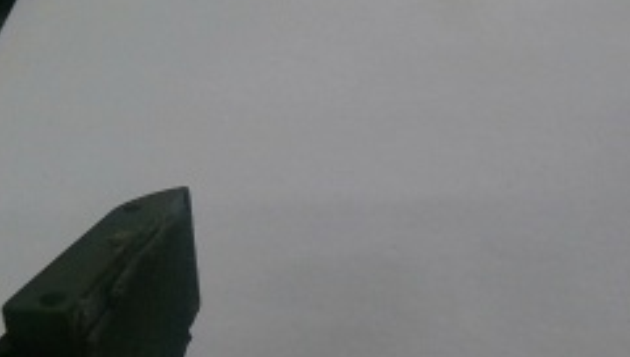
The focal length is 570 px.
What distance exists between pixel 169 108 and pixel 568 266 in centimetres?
16.1

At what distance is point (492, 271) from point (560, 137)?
72 millimetres

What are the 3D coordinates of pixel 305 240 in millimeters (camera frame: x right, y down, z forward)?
(-3, 21, 189)

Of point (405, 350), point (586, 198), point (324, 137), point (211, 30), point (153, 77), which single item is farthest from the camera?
point (211, 30)

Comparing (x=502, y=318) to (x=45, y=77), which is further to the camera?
(x=45, y=77)

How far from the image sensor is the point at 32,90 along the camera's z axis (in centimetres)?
24.6

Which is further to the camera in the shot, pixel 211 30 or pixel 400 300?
pixel 211 30

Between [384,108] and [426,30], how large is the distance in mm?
59

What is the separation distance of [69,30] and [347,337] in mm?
200

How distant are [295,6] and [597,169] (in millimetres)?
160

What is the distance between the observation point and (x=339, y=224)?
7.58 inches

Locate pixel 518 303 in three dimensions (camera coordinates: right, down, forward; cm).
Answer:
(6.3, 3.8, 16.8)

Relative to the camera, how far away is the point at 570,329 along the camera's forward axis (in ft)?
0.531

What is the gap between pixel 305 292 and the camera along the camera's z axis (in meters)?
0.175

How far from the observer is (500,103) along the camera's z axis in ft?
0.756

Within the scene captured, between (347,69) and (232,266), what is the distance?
0.353 ft

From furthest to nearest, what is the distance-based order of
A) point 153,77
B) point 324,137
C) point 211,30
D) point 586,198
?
point 211,30
point 153,77
point 324,137
point 586,198

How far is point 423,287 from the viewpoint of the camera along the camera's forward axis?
174mm

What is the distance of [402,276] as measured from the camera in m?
0.177

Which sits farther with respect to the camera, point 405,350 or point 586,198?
point 586,198

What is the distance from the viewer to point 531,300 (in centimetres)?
16.9

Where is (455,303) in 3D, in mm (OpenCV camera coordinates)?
(43, 38, 170)

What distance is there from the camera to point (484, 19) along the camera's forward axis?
0.885 ft
